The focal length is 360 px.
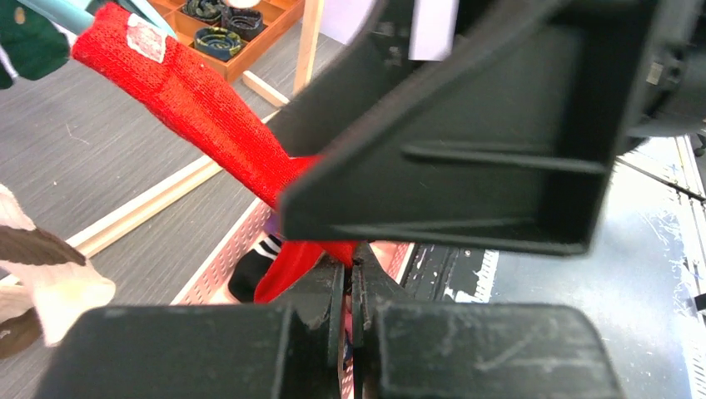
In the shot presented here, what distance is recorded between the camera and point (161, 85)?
82 millimetres

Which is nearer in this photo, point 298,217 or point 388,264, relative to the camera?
point 298,217

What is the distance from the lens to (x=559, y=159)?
0.088 meters

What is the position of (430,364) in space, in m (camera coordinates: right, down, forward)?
(0.007, 0.014, 0.031)

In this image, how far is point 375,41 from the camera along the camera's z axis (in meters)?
0.165

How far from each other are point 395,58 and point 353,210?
0.114m

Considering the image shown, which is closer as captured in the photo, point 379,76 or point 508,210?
point 508,210

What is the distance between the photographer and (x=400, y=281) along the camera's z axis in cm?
54.0

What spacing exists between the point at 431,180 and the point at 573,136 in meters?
0.038

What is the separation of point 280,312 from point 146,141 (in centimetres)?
63.3

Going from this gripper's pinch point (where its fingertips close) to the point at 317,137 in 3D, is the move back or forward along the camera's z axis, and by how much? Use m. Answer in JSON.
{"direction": "forward", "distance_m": 0.021}

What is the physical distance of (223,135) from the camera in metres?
0.089

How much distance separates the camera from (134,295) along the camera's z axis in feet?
1.435

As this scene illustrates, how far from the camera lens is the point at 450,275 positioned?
560mm

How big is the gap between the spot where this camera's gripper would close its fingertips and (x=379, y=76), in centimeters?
8.2

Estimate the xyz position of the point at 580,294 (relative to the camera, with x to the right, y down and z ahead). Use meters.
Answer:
(0.385, 0.157, 0.602)

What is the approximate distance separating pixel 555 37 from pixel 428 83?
0.101 ft

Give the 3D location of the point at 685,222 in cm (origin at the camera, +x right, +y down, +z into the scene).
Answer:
(73.8, 4.6, 78.8)

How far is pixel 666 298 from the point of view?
644 mm

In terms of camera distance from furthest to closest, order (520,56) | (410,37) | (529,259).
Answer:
1. (529,259)
2. (410,37)
3. (520,56)

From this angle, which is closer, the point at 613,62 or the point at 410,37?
the point at 613,62

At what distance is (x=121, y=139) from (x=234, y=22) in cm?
32.5

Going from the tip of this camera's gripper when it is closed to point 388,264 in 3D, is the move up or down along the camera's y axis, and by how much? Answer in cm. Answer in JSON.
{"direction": "down", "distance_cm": 7.7}

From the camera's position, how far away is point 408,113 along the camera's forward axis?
7.8 centimetres

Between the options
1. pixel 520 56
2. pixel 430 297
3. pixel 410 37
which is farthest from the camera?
pixel 430 297

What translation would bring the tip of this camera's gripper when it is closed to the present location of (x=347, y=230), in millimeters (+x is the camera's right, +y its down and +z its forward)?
(1, -11, -63)

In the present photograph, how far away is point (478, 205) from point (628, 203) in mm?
891
